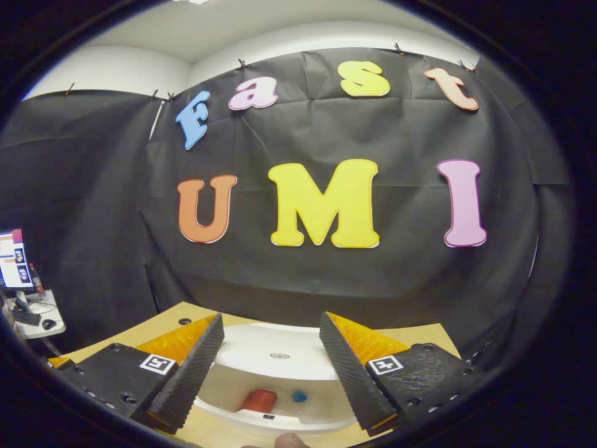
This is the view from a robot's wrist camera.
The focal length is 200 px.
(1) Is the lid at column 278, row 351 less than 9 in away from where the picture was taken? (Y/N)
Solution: Y
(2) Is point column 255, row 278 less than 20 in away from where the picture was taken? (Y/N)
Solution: N
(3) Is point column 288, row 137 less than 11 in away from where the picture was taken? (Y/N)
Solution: N
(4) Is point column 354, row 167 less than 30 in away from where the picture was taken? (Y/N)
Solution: Y
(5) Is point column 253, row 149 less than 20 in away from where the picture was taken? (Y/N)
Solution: N
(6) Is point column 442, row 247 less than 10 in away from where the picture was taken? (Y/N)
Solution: N
